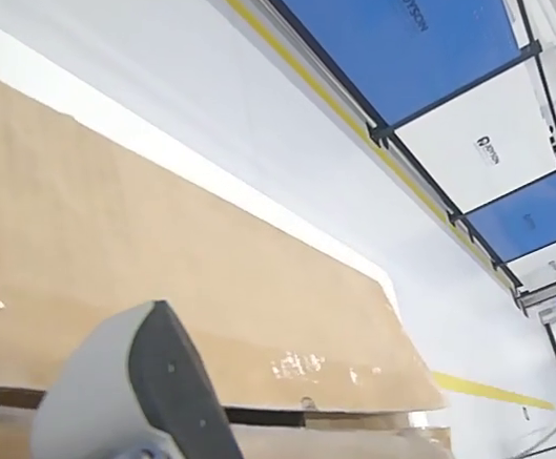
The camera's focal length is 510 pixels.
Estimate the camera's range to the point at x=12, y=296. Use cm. Around 16 cm.
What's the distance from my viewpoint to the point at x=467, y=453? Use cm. Around 234 cm.
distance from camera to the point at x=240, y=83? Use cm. Around 215 cm.
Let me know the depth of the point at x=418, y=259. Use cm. Around 299 cm.
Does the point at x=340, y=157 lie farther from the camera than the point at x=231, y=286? Yes.
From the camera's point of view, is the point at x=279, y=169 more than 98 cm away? Yes.
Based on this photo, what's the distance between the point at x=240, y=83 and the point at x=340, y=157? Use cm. Around 70 cm.
